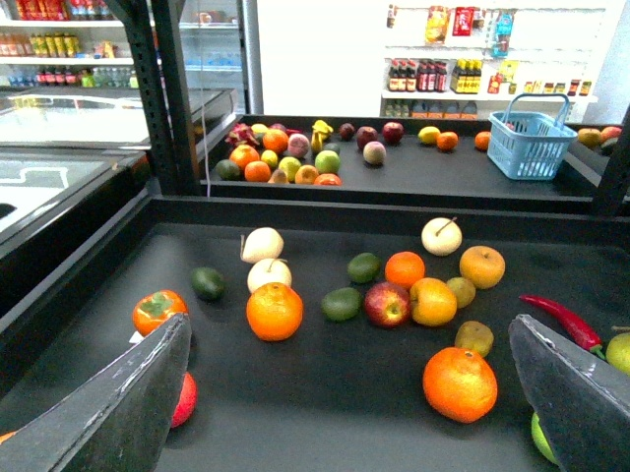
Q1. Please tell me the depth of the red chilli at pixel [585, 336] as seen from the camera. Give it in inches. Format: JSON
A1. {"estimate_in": 25.6}

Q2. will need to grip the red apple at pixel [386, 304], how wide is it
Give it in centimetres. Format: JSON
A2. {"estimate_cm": 8.0}

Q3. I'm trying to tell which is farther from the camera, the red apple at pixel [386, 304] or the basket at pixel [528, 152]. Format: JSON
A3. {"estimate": "basket"}

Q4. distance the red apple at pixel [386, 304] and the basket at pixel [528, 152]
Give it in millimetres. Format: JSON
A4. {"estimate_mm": 895}

